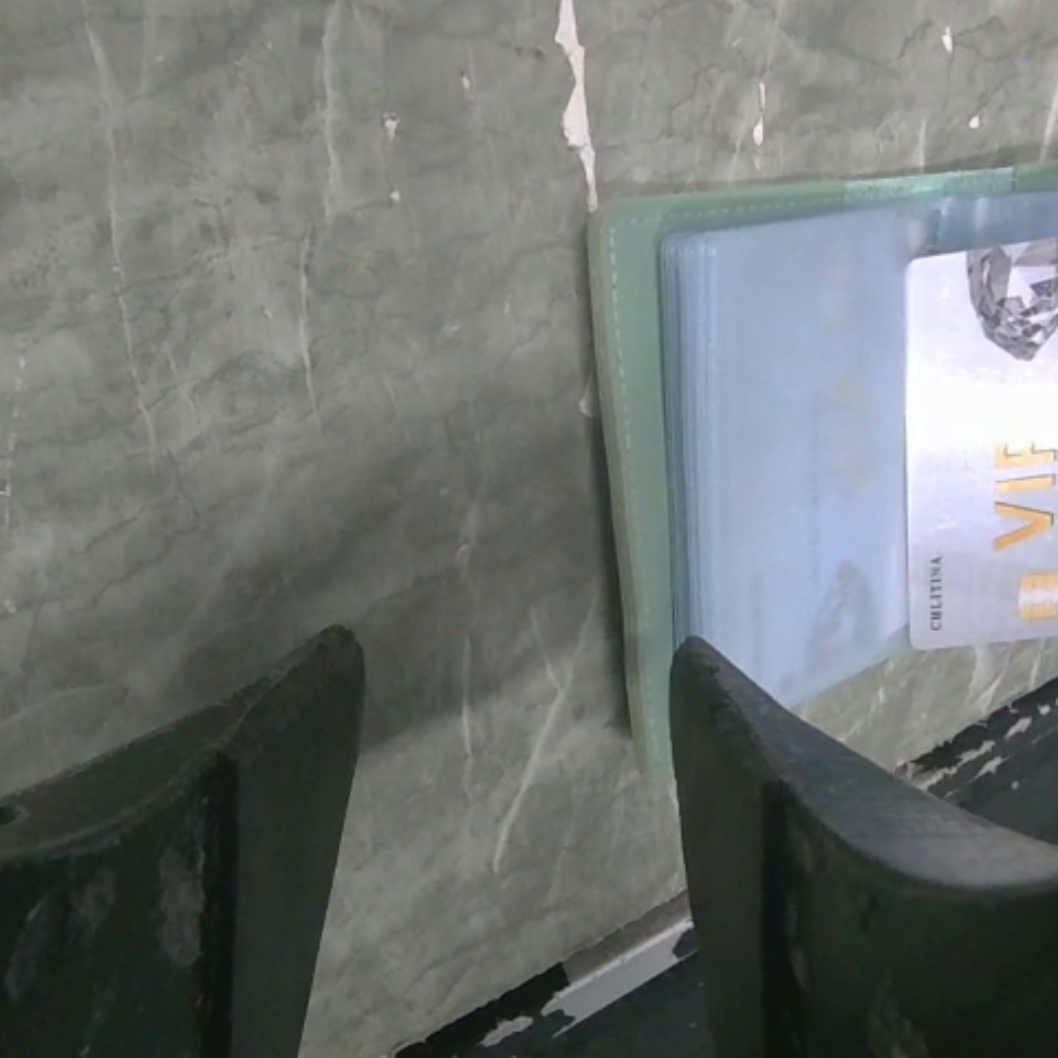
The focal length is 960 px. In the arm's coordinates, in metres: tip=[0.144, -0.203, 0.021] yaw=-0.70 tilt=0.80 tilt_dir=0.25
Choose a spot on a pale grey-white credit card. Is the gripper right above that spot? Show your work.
Pale grey-white credit card: pixel (1052, 325)
Where the gripper would land: (467, 615)
Error right in the picture ≈ 0.111 m
Error up in the picture ≈ 0.049 m
Picture right, in the arm's axes = (cos(yaw), sin(yaw)) = (cos(-0.70), sin(-0.70)) = (0.765, -0.644)
Picture up, in the arm's axes = (-sin(yaw), cos(yaw)) = (0.644, 0.765)
Move = error right × picture right + error up × picture up = 0.111 × (0.765, -0.644) + 0.049 × (0.644, 0.765) = (0.116, -0.034) m
New position = tip + move = (0.144, -0.203) + (0.116, -0.034) = (0.260, -0.237) m
Length of the move = √(0.116² + (-0.034)²) = 0.121 m
Lined up (within 0.02 m)? 0.121 ≥ 0.02, so no
